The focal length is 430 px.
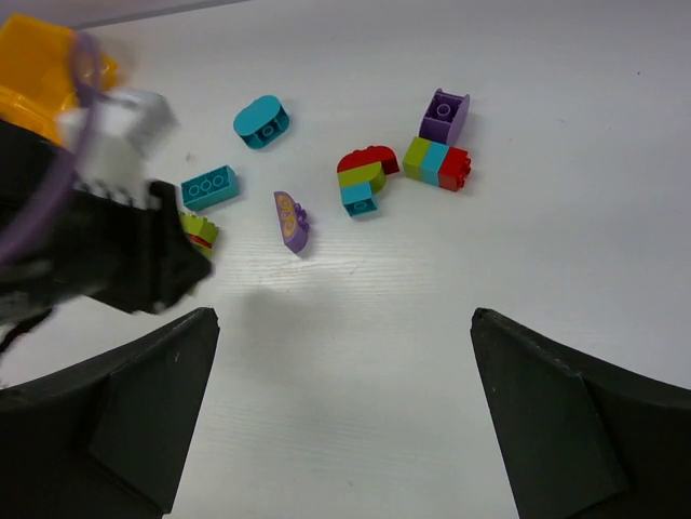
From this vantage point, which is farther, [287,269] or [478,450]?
[287,269]

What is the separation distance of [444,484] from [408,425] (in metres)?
0.055

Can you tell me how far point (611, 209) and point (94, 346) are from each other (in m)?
0.569

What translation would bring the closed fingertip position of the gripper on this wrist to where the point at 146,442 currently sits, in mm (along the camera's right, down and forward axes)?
(-46, 23, -49)

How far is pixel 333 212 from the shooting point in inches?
18.32

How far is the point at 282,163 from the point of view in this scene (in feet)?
1.652

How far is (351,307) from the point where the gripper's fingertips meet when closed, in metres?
0.279

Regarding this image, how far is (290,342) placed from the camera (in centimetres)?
43.2

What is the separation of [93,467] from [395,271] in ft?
1.188

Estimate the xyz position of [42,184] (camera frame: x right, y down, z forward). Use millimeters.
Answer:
(-128, -31, 180)

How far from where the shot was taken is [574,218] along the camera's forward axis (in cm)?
39.7

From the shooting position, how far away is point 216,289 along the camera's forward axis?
474mm

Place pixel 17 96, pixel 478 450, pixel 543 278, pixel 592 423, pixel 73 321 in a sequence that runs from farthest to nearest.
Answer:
pixel 17 96, pixel 73 321, pixel 543 278, pixel 478 450, pixel 592 423

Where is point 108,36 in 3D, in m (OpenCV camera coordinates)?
(-0.370, -0.351, 0.666)

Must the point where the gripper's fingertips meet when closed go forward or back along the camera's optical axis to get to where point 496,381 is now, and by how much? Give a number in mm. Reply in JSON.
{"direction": "back", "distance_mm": 25}

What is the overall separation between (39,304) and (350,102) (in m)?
0.390

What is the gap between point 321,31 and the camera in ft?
1.813

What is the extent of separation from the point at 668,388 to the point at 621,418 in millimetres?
16

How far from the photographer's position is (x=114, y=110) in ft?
0.863

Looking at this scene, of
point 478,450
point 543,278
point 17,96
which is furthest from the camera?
point 17,96

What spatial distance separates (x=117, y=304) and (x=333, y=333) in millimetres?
196

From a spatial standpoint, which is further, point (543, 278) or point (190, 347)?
point (543, 278)

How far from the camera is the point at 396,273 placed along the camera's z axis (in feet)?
1.397

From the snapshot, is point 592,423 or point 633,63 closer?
point 592,423

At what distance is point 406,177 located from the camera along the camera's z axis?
0.455 metres

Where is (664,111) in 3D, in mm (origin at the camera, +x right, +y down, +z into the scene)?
(311, -141, 406)

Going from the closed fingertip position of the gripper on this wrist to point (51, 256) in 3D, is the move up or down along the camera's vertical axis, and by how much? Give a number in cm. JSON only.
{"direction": "up", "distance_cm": 2.1}
